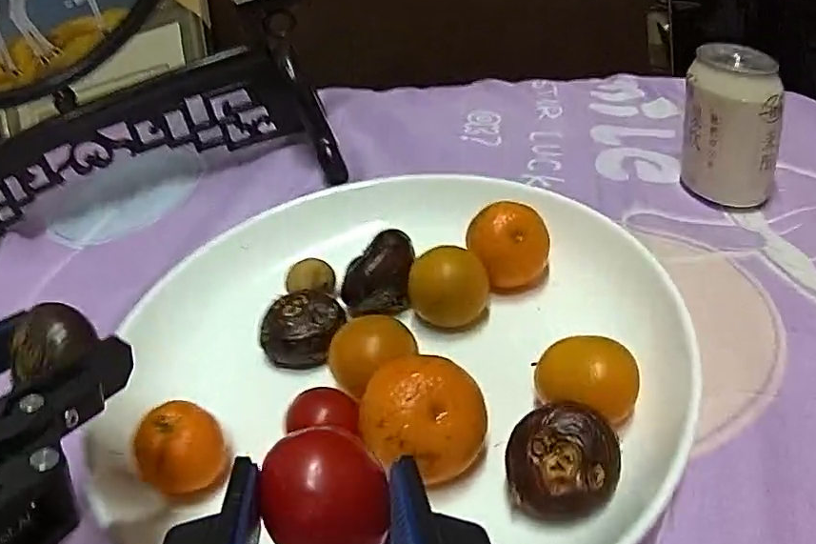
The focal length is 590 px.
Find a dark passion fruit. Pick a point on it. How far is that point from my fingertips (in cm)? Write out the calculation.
Where the fingertips would meet: pixel (334, 488), depth ≈ 12.9 cm
Dark passion fruit: pixel (376, 278), depth ≈ 26.3 cm
Ahead = object depth - fingertip depth = 26.3 - 12.9 = 13.4 cm
Right of the fingertips ≈ 2.0 cm
Down from the fingertips ≈ -5.8 cm
Total distance = √(ahead² + right² + down²) = √(13.4² + 2.0² + (-5.8)²) = 14.7 cm
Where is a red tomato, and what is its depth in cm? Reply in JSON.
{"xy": [324, 497], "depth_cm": 11.5}
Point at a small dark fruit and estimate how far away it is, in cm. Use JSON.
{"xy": [562, 451], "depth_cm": 17.6}
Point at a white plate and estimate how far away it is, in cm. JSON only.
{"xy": [191, 334], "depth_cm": 29.4}
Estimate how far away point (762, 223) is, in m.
0.276
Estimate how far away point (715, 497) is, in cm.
17.4
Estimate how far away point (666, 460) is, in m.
0.163
